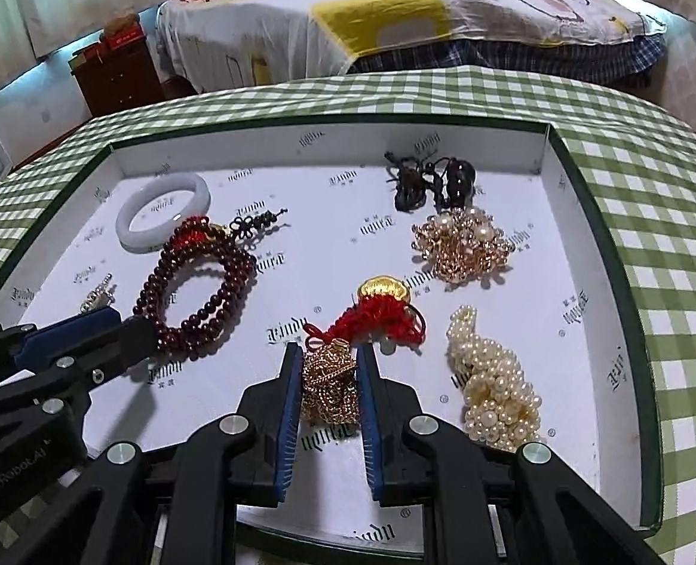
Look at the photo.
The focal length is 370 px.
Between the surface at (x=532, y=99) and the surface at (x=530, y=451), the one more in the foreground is the surface at (x=530, y=451).
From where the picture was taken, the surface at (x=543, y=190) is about 19.4 cm away.
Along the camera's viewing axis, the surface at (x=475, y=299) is 15.4 cm out.
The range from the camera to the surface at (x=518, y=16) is 50.1 cm.
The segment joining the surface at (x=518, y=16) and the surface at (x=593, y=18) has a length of 45.2 cm.
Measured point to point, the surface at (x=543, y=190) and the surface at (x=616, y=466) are 16.0 cm apart.
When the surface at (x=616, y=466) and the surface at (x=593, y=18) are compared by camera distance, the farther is the surface at (x=593, y=18).
